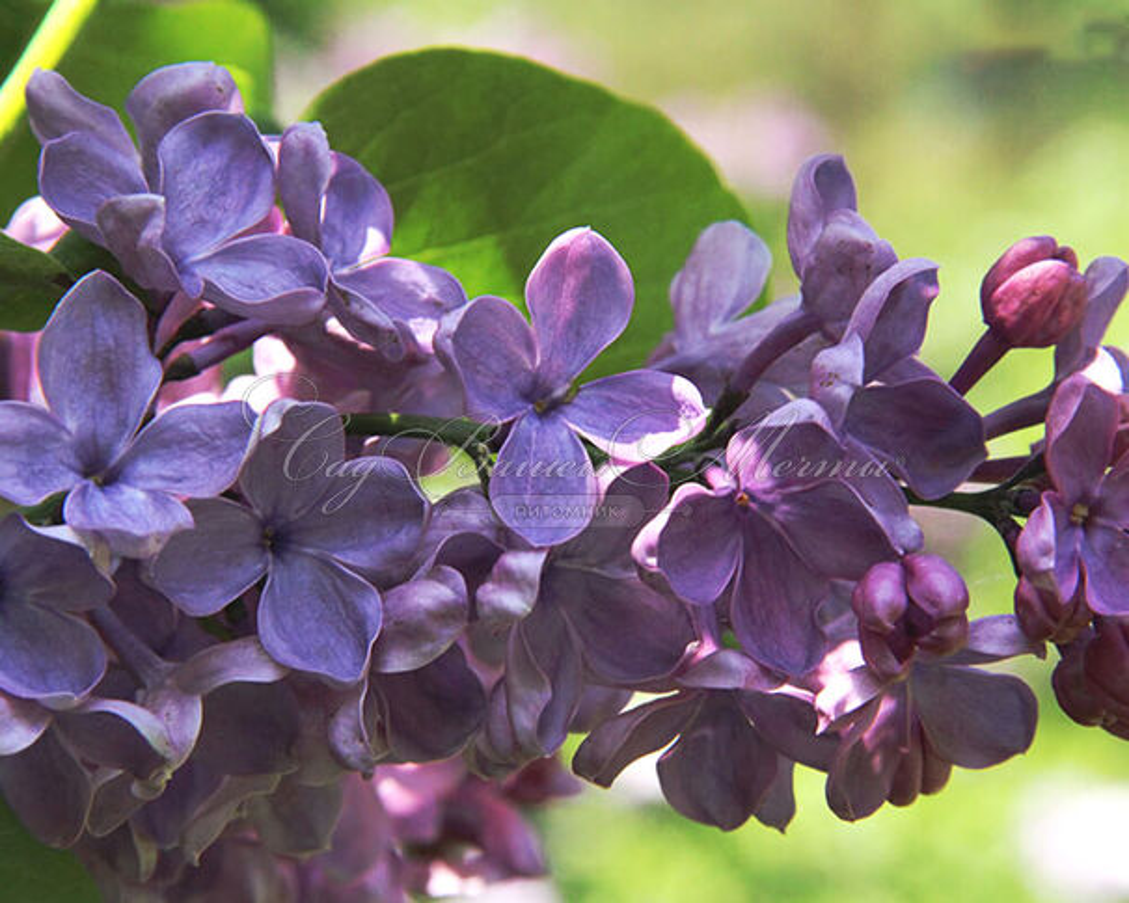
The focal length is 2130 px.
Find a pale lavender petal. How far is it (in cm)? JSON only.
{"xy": [97, 367], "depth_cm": 14.5}
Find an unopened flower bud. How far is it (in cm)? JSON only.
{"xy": [1033, 293], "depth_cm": 15.3}
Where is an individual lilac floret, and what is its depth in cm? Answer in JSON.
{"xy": [548, 393], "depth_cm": 15.2}
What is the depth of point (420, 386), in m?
0.16
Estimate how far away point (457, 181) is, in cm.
19.4
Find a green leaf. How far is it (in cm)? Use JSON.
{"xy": [524, 174], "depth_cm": 19.4}
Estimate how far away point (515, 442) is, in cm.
14.9
